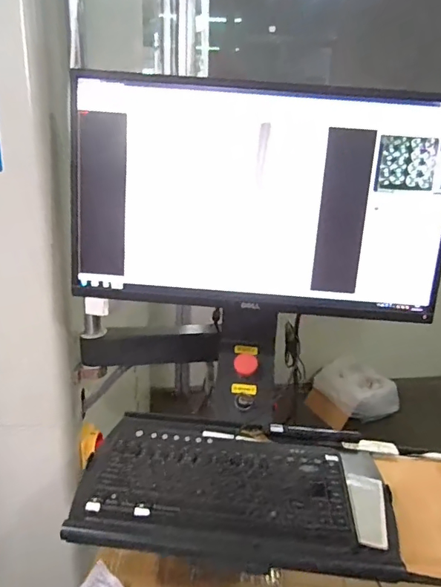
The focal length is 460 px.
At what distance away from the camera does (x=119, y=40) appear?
1.413 metres

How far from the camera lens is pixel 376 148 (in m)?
0.629

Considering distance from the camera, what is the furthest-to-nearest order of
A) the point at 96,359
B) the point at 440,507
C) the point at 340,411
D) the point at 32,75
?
the point at 340,411 > the point at 96,359 > the point at 32,75 > the point at 440,507

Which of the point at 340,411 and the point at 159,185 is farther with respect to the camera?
the point at 340,411

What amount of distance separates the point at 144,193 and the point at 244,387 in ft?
1.151

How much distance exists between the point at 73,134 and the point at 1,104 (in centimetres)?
13.0

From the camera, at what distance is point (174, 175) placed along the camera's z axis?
2.205 feet

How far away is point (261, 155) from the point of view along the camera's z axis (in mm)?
652

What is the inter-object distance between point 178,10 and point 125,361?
4.569 feet

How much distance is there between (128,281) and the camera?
694 millimetres

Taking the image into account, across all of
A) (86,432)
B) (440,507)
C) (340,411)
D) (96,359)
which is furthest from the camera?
(340,411)

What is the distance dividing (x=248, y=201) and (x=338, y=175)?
0.135 meters

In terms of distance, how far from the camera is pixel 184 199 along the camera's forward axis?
68.5 cm

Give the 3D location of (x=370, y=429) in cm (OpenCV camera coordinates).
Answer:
(63.9, 57.5, 197.9)

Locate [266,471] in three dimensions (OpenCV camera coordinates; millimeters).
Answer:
(58, 224, 589)

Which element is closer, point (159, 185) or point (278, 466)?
point (278, 466)

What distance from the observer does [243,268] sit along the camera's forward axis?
70.9 cm

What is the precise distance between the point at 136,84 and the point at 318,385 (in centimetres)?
158.9

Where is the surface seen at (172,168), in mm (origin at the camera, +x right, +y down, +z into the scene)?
(-70, -184, 668)

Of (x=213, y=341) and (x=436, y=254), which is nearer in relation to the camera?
(x=436, y=254)

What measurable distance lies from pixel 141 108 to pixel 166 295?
0.906 feet

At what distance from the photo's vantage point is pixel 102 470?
59.8cm

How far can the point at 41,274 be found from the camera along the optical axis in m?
0.774
